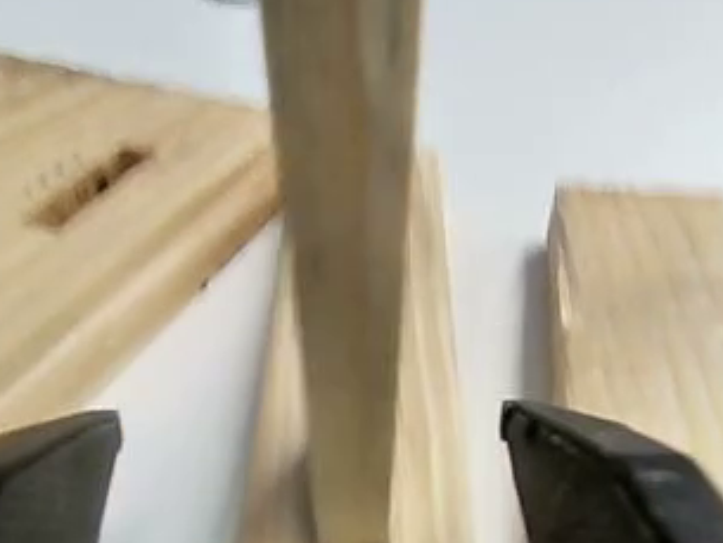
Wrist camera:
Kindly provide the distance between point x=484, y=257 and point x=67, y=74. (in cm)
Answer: 16.1 centimetres.
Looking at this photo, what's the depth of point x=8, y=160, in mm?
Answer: 212 millimetres.
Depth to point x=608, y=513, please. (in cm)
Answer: 6.8 centimetres.
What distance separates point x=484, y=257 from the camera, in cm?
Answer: 18.5 centimetres.
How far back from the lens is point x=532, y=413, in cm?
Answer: 8.8 centimetres.
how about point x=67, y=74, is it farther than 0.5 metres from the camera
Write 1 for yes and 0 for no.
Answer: 0
